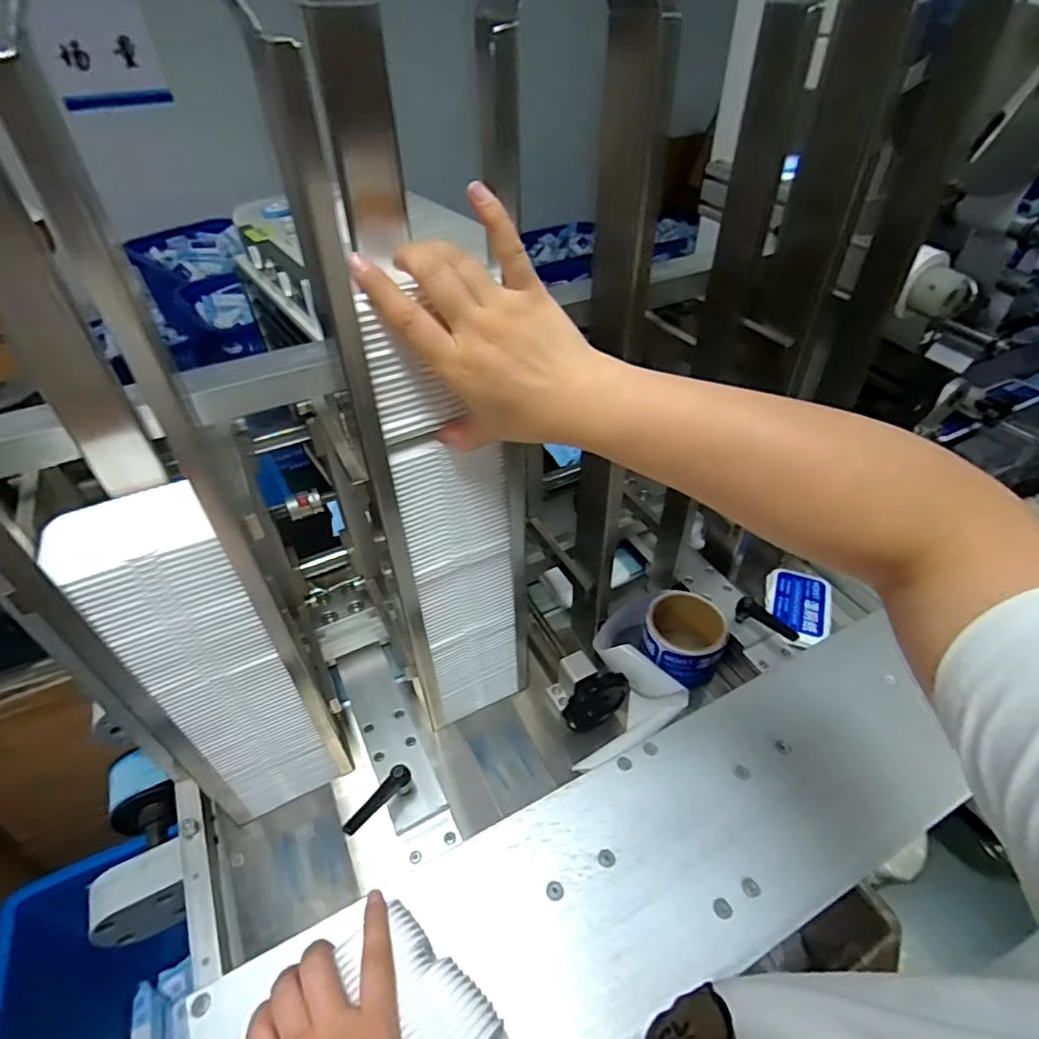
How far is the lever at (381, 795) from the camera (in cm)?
49.7
